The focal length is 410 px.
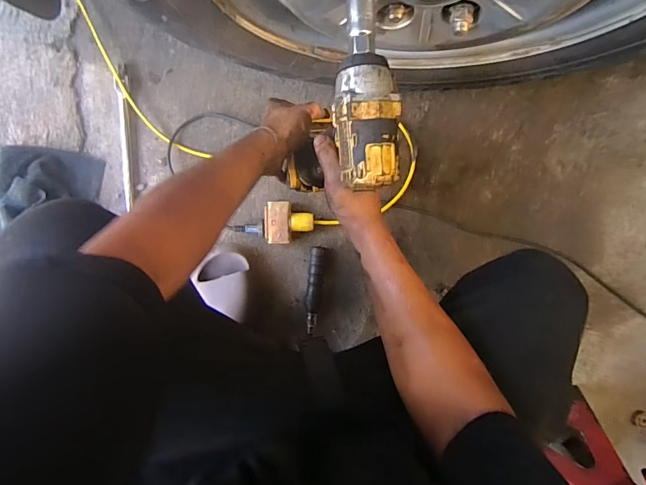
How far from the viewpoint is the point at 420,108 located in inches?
30.19

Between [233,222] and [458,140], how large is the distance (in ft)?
1.486

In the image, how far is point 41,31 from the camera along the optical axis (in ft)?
2.297

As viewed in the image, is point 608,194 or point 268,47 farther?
point 608,194

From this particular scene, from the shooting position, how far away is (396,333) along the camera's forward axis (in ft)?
1.398

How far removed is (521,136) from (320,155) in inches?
20.77

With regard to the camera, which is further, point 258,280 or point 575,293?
point 258,280

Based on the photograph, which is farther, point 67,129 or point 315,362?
point 67,129

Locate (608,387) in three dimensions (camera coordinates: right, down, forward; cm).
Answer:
(59.6, 30.3, 85.8)

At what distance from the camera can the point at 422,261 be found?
0.789 m

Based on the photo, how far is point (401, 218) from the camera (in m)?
0.778

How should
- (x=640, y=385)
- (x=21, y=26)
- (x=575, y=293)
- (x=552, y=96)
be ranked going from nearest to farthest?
1. (x=575, y=293)
2. (x=21, y=26)
3. (x=552, y=96)
4. (x=640, y=385)

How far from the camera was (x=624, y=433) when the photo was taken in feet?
2.825

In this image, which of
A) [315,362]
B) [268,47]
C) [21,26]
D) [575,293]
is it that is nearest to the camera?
[315,362]

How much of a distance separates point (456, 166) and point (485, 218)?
0.118 meters

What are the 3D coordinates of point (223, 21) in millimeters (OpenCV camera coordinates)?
(-114, -252, 463)

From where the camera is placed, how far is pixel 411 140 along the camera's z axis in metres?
0.763

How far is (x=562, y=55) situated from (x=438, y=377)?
0.429 metres

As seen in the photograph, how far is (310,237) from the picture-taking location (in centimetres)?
77.7

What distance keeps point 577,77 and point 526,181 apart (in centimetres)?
21.9

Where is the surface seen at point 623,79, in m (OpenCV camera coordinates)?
(0.574, -0.310, 0.783)

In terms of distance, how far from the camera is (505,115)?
783 millimetres

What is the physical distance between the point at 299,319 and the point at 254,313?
0.286 ft
